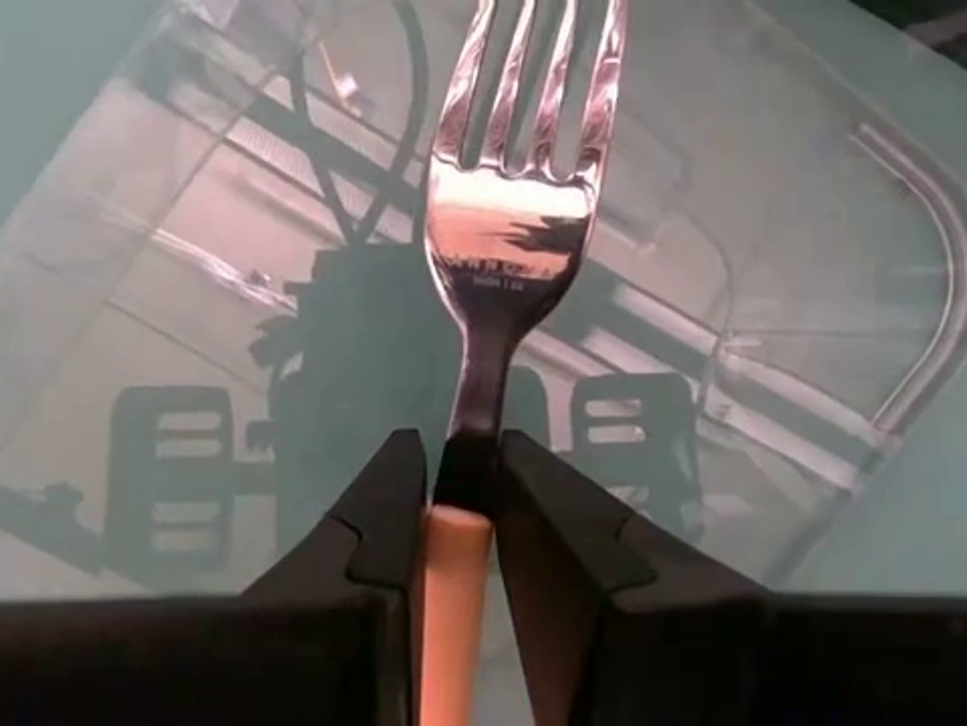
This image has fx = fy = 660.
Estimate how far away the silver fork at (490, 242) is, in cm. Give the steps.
True span ≈ 2.3 cm
Endpoints: (426, 228), (579, 262)
Apparent span = √((579 - 426)² + (262 - 228)²) = 157 px
Distance = focal length · true span / apparent span = 660 · 2.3 / 157 = 9.7 cm
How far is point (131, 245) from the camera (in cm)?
11.9
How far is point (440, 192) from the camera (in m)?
0.099
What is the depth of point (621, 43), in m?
0.105
